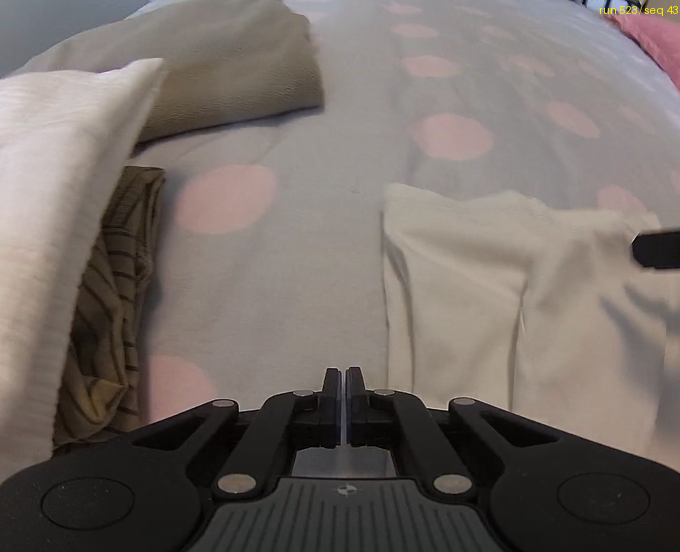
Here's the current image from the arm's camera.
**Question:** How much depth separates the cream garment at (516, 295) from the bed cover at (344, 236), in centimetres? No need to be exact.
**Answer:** 4

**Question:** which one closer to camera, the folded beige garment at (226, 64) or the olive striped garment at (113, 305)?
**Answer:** olive striped garment

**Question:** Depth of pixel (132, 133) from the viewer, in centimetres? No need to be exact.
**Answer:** 16

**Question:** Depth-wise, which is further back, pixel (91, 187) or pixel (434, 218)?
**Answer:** pixel (434, 218)

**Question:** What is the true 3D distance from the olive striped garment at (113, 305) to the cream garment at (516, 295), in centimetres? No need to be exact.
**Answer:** 20

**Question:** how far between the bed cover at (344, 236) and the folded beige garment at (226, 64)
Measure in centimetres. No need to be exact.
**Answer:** 19

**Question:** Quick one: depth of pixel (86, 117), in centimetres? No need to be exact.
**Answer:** 12

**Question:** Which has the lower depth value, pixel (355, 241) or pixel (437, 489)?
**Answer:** pixel (437, 489)

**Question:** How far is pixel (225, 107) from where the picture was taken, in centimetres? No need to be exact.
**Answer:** 27

